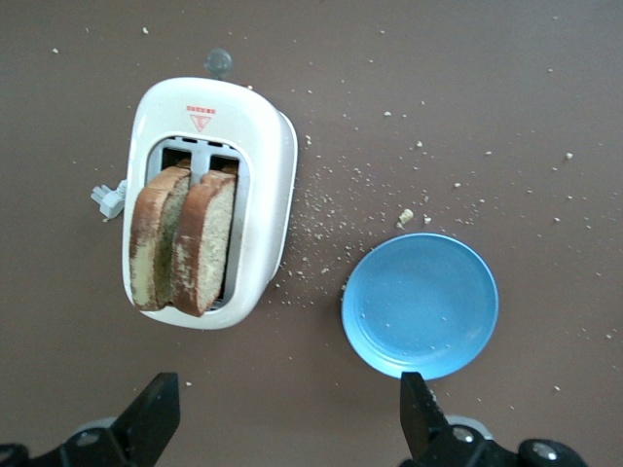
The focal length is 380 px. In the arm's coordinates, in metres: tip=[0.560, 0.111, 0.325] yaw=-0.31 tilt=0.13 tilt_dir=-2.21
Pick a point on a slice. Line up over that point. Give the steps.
Slice: pixel (201, 237)
Spot straight below the gripper: (316, 233)
Offset right in the image ≈ -0.069 m
Offset up in the image ≈ 0.043 m
Image right, in the arm's axes = (cos(yaw), sin(yaw)) = (cos(-0.31), sin(-0.31)) = (0.952, -0.305)
Image up, in the arm's axes = (-sin(yaw), cos(yaw)) = (0.305, 0.952)
Move = offset right · image right + offset up · image up = -0.069 · (0.952, -0.305) + 0.043 · (0.305, 0.952) = (-0.053, 0.062) m
Goal = tip + move = (0.560, 0.111) + (-0.053, 0.062) = (0.507, 0.173) m
Length of the move = √((-0.053)² + 0.062²) = 0.082 m
Lined up to begin with (within 0.02 m)? 0.082 ≥ 0.02, so no
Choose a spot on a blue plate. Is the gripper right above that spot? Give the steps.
Blue plate: pixel (421, 302)
Spot straight below the gripper: (316, 233)
Offset right in the image ≈ 0.135 m
Offset up in the image ≈ -0.093 m
Image right, in the arm's axes = (cos(yaw), sin(yaw)) = (cos(-0.31), sin(-0.31)) = (0.952, -0.305)
Image up, in the arm's axes = (-sin(yaw), cos(yaw)) = (0.305, 0.952)
Move = offset right · image right + offset up · image up = 0.135 · (0.952, -0.305) + (-0.093) · (0.305, 0.952) = (0.100, -0.130) m
Goal = tip + move = (0.560, 0.111) + (0.100, -0.130) = (0.660, -0.019) m
Length of the move = √(0.100² + (-0.130)²) = 0.164 m
Lined up (within 0.02 m)? 0.164 ≥ 0.02, so no
